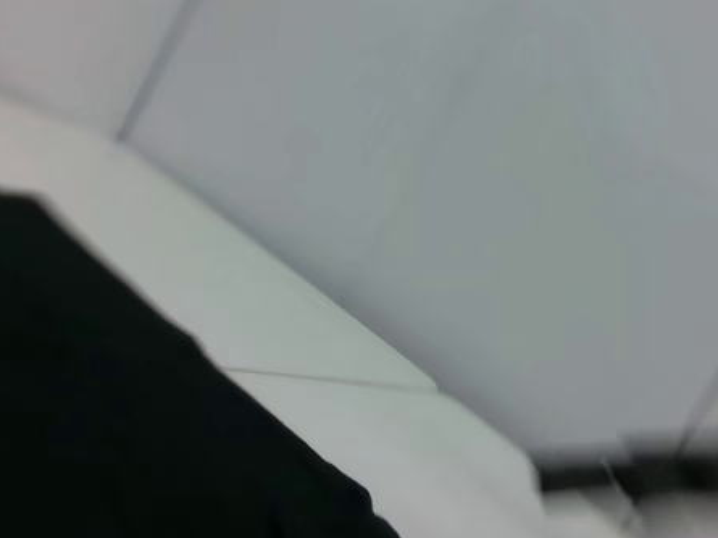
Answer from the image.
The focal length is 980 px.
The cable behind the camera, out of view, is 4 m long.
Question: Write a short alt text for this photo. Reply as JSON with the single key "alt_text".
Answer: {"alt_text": "Blurry, tilted close view of white and grey panels with a large black shape in the lower left corner"}

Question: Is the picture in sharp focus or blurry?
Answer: The picture is blurry.

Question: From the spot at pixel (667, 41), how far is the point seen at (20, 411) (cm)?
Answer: 72.4

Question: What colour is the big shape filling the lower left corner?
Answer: Black

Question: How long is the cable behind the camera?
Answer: The cable is 4 m long.

